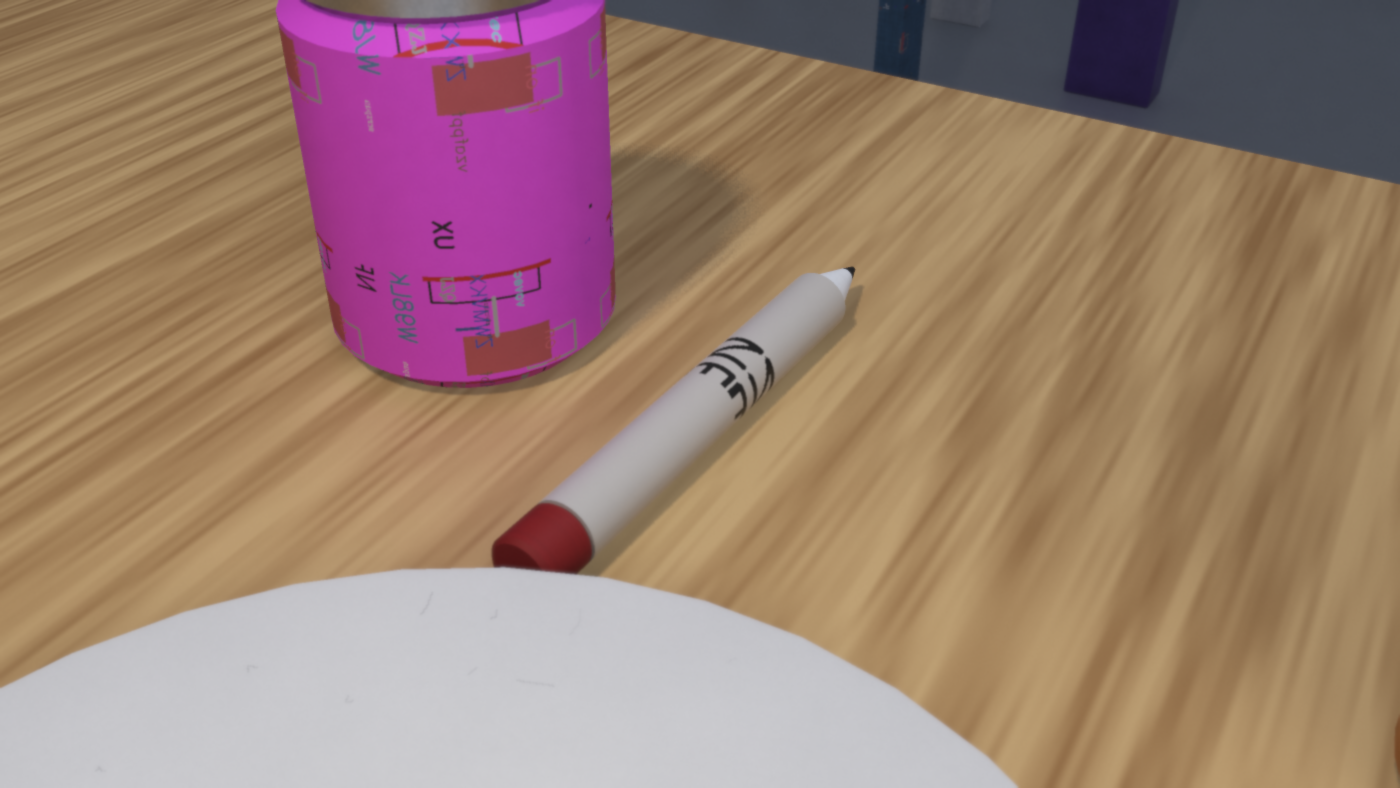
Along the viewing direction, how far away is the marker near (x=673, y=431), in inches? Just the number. 11.1
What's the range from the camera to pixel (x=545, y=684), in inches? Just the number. 9.0
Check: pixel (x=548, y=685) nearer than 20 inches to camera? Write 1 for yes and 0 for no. 1
